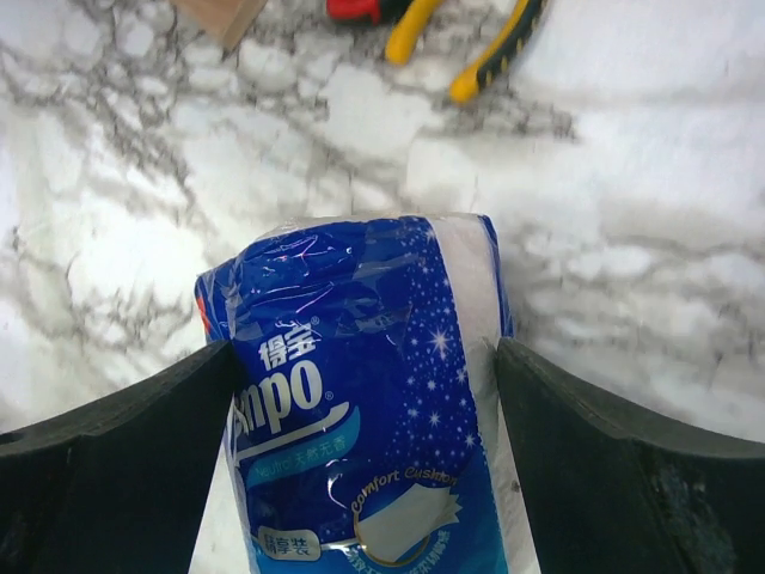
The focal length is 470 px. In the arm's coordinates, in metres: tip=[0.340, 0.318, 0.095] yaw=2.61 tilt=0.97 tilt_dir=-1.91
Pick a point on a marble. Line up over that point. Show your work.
Marble: pixel (155, 148)
Where the gripper would land: (366, 351)
Gap right in the image ~ -0.153 m
Gap up in the image ~ 0.112 m
Image right, in the arm's axes = (cos(yaw), sin(yaw)) = (cos(2.61), sin(2.61)) = (-0.862, 0.507)
Image up, in the arm's axes = (-sin(yaw), cos(yaw)) = (-0.507, -0.862)
Move = gap right * image right + gap up * image up = -0.153 * (-0.862, 0.507) + 0.112 * (-0.507, -0.862) = (0.075, -0.174) m
Goal = tip + move = (0.340, 0.318) + (0.075, -0.174) = (0.415, 0.144) m
Length of the move = sqrt(0.075**2 + (-0.174)**2) = 0.189 m
Already lined up (within 0.02 m)? 0.189 >= 0.02, so no
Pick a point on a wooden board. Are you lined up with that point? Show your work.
Wooden board: pixel (224, 18)
Where the gripper would land: (366, 351)
Gap right in the image ~ -0.098 m
Gap up in the image ~ 0.171 m
Image right, in the arm's axes = (cos(yaw), sin(yaw)) = (cos(2.61), sin(2.61)) = (-0.862, 0.507)
Image up, in the arm's axes = (-sin(yaw), cos(yaw)) = (-0.507, -0.862)
Move = gap right * image right + gap up * image up = -0.098 * (-0.862, 0.507) + 0.171 * (-0.507, -0.862) = (-0.002, -0.197) m
Goal = tip + move = (0.340, 0.318) + (-0.002, -0.197) = (0.338, 0.121) m
Length of the move = sqrt((-0.002)**2 + (-0.197)**2) = 0.197 m
Lined up (within 0.02 m)? 0.197 >= 0.02, so no
